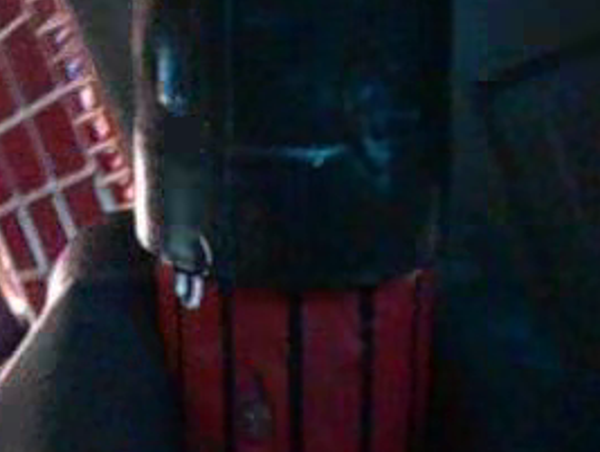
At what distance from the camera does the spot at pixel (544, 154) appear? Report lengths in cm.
Approx. 58.1 centimeters
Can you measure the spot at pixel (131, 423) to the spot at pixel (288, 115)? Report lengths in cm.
Approx. 2.3 centimeters
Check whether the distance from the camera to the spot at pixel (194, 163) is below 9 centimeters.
Yes
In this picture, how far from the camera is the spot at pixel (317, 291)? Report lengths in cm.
Approx. 6.2 centimeters
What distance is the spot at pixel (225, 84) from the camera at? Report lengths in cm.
Approx. 5.8 centimeters
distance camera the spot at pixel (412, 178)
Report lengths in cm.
Approx. 6.1 centimeters
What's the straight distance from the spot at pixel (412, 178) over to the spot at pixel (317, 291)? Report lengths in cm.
Approx. 1.0 centimeters
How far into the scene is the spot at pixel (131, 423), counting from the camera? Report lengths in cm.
Approx. 6.2 centimeters
